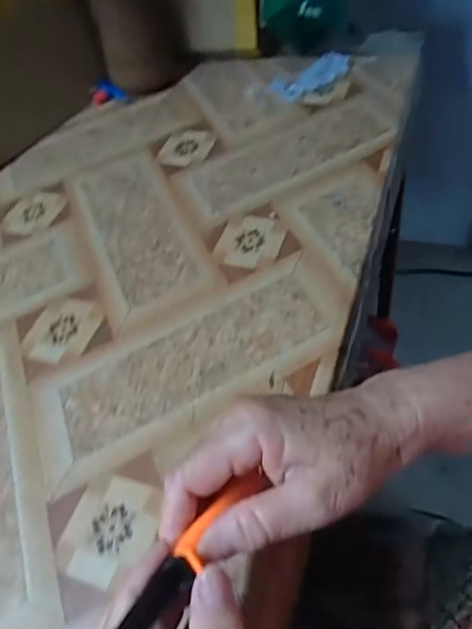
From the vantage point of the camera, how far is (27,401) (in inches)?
15.26

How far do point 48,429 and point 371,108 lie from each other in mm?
502

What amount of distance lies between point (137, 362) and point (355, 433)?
0.663ft

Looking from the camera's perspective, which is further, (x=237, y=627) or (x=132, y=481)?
(x=132, y=481)

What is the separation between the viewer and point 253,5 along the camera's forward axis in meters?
0.705

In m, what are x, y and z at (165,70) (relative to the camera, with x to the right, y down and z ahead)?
(-0.095, -0.324, 0.727)

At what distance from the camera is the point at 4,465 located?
1.151ft

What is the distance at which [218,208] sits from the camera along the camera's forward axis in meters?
0.524

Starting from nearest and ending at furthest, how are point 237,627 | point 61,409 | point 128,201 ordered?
1. point 237,627
2. point 61,409
3. point 128,201

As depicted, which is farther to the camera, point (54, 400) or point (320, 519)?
point (54, 400)

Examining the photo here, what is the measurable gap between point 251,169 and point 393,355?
0.605 meters

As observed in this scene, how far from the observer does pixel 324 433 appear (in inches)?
9.42

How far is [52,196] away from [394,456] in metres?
0.462

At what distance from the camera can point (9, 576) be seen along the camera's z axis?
0.300 m

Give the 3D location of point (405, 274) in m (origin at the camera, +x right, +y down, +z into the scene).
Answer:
(0.498, -0.115, 1.548)

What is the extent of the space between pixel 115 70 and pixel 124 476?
0.565 metres

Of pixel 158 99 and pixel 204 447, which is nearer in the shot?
pixel 204 447

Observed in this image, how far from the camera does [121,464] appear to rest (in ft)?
1.112

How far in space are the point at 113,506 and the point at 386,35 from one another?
73.0 centimetres

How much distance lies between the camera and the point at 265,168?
0.554m

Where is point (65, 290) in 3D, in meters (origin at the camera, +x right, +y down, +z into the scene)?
(-0.149, -0.020, 0.464)

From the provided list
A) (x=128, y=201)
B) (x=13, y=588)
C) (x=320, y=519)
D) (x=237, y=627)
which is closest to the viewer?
(x=237, y=627)

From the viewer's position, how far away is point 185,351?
39.9 cm
